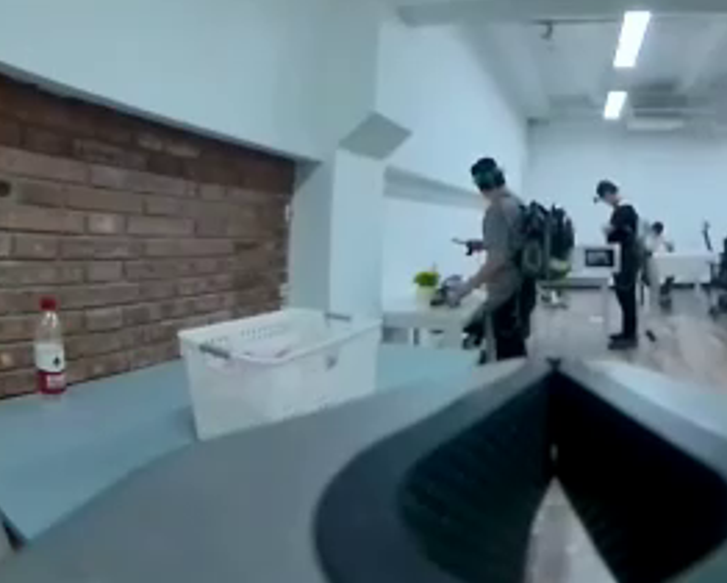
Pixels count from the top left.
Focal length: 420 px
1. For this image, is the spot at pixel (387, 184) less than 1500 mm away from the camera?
no
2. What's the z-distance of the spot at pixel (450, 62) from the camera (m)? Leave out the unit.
2.918
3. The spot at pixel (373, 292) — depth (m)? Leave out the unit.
2.058
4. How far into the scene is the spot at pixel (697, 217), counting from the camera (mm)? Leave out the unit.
4017
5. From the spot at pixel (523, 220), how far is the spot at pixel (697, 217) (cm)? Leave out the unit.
377.0
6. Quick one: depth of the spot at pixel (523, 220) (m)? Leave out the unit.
2.084
